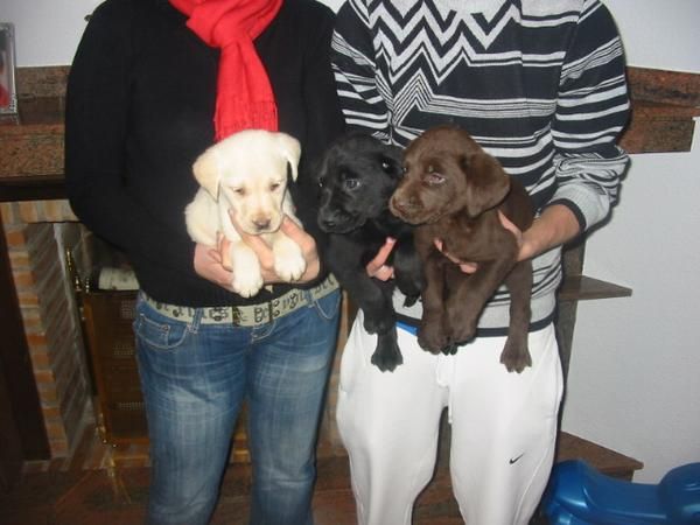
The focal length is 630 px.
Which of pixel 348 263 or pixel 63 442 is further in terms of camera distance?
pixel 63 442

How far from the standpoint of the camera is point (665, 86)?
6.73ft

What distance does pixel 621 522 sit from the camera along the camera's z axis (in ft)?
6.80

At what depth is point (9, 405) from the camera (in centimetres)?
245

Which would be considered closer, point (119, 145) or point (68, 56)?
point (119, 145)

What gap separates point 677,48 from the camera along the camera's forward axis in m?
2.07

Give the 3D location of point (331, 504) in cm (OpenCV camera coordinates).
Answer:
(-7, 95, 248)

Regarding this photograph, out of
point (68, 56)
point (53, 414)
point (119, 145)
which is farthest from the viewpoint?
point (53, 414)

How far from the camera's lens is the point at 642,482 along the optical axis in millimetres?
2494

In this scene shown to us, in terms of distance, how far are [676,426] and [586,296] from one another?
61 centimetres

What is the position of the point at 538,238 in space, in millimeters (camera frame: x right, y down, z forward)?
(379, -48, 1272)

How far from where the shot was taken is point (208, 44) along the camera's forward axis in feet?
4.17

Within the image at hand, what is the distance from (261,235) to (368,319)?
12.3 inches

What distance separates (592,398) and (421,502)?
790mm

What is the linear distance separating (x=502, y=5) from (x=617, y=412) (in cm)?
182

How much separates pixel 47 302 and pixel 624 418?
2294 millimetres

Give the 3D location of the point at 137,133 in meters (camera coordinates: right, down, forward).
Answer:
(-0.42, -0.25, 1.25)

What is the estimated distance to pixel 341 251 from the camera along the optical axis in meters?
1.39

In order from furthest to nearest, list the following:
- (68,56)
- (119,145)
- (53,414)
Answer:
(53,414) → (68,56) → (119,145)

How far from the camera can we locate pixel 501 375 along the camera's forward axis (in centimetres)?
133

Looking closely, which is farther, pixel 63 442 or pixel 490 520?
pixel 63 442

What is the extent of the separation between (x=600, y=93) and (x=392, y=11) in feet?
1.46

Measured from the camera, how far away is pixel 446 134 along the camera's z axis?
120 centimetres
